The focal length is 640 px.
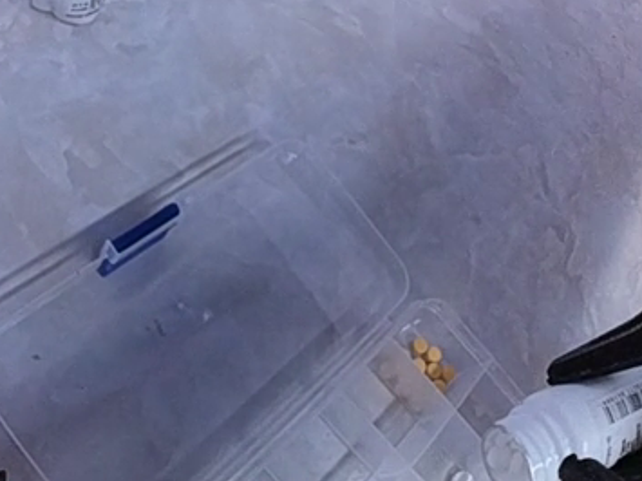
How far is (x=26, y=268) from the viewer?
171 millimetres

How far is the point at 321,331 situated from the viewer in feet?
0.675

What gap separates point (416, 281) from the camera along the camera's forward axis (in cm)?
23.2

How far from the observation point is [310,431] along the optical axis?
189 millimetres

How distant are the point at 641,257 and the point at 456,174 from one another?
0.122 metres

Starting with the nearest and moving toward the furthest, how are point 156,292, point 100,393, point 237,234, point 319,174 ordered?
point 100,393 < point 156,292 < point 237,234 < point 319,174

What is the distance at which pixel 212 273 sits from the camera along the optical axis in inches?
7.77

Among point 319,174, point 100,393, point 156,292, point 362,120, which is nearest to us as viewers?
point 100,393

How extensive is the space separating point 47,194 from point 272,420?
0.096 meters

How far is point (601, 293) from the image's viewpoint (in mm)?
277

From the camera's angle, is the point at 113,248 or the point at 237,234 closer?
the point at 113,248

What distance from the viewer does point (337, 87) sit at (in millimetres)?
257

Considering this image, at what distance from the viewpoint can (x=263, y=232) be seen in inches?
8.35

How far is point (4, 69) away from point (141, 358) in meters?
0.109

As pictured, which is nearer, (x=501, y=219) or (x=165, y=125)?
(x=165, y=125)

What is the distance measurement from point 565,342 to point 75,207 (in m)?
0.197

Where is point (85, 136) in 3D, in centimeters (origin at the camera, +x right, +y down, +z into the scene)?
(-7.7, -3.3, 19.7)

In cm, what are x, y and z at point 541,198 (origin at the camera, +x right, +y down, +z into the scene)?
(10.3, -1.9, 28.7)

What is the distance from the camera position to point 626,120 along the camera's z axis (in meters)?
0.359

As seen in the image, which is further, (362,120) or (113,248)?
(362,120)

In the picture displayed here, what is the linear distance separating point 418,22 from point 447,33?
18mm

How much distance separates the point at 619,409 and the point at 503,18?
261mm

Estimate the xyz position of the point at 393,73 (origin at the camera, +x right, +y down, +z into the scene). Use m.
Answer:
(0.033, -0.074, 0.277)
